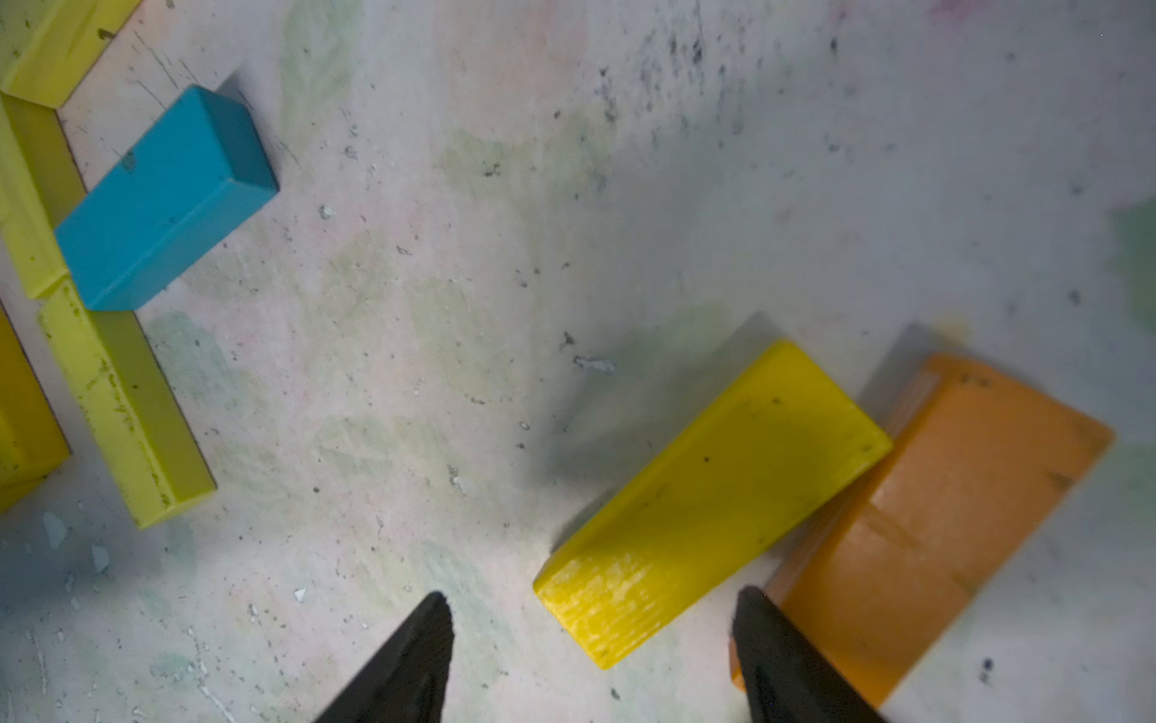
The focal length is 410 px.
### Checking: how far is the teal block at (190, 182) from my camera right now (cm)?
About 13.2 centimetres.

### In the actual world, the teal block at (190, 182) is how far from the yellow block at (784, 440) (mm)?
About 192 millimetres.

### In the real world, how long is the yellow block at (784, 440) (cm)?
About 9.3 centimetres.

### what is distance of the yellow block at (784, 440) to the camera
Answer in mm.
About 93 millimetres.

